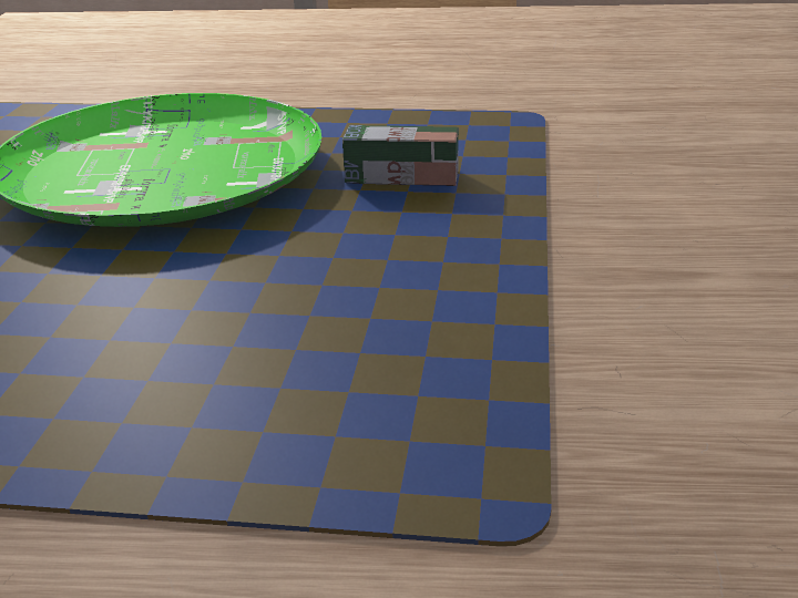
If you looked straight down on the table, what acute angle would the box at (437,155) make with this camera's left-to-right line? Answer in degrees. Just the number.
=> 7
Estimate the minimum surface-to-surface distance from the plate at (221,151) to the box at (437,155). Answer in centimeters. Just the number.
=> 1.6
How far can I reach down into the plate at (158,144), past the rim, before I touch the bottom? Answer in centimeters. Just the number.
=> 1.4
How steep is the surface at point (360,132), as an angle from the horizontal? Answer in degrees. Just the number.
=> 0
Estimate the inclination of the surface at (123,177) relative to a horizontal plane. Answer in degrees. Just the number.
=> 0
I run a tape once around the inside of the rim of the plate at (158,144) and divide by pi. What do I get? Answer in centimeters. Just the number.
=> 19.1
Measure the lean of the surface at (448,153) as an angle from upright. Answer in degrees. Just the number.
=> 0
